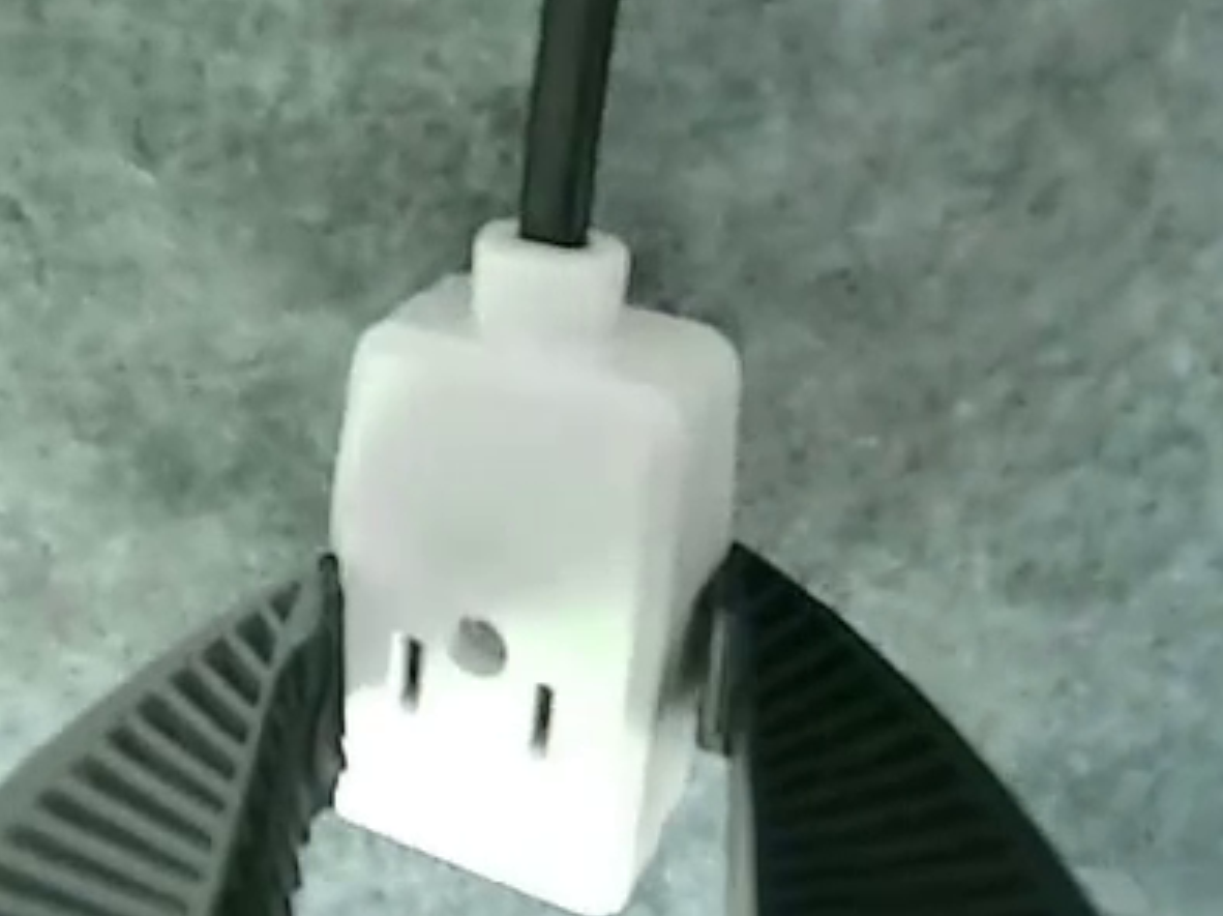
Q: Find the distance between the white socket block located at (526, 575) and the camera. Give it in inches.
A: Around 4.3 inches.
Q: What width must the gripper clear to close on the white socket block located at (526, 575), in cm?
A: Around 3.0 centimetres.
